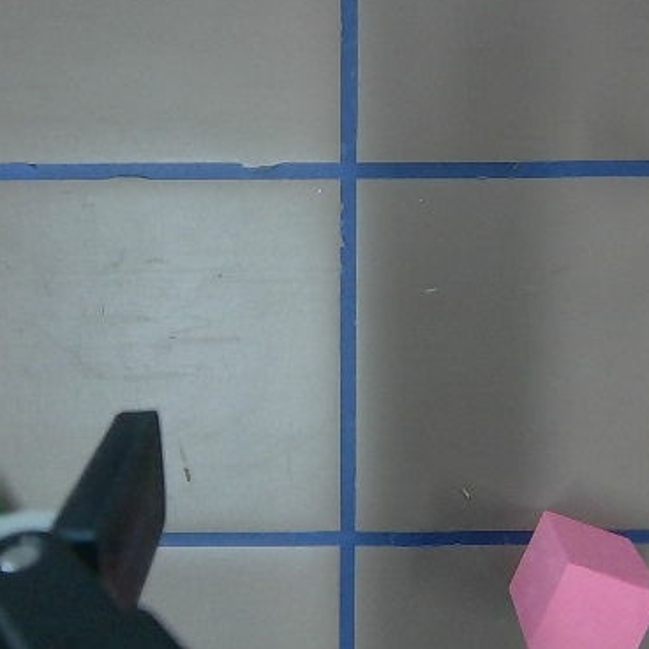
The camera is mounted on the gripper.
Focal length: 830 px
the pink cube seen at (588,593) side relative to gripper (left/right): right
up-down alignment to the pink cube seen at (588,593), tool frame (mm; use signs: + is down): 229
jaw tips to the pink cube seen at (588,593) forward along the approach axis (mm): 268
